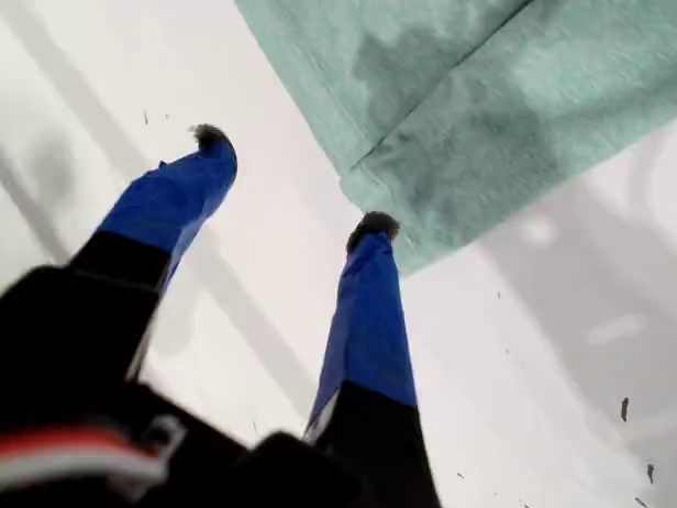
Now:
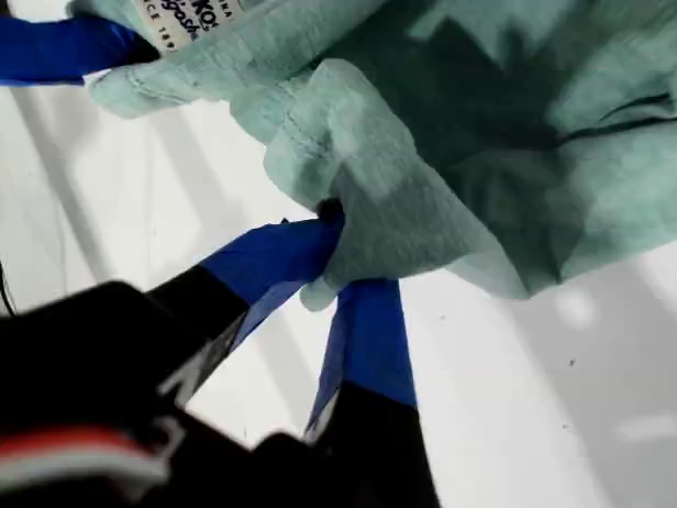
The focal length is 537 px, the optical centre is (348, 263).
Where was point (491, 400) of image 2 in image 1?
[441, 330]
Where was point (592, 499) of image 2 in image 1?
[543, 397]
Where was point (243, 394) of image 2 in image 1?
[240, 385]
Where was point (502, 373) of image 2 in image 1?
[444, 302]
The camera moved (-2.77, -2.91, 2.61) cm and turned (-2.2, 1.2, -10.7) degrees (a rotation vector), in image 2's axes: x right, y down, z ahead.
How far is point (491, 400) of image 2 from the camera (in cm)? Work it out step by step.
Match in image 1: (441, 330)
Lens distortion: small
Corrected for the turn = (441, 330) rotated by (2.2, -1.2, 10.7) degrees = (417, 324)
Shift in y = 324 - 400 = -76 px
Pixels from centre = 324 - 263 = 61 px
Depth = (focal length * move down - pixels from centre * move ahead) / shift = (537 * (-2.91) - 61 * 2.61) / (-76) = (-1562.67 - 159.21) / (-76) = -1721.88 / (-76) = 22.7 cm
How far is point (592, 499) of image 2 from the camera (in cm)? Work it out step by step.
Match in image 1: (543, 397)
Lens distortion: small
Corrected for the turn = (543, 397) rotated by (2.2, -1.2, 10.7) degrees = (503, 407)
Shift in y = 407 - 499 = -92 px
Pixels from centre = 407 - 263 = 144 px
Depth = (focal length * move down - pixels from centre * move ahead) / shift = (537 * (-2.91) - 144 * 2.61) / (-92) = (-1562.67 - 375.84) / (-92) = -1938.51 / (-92) = 21.1 cm
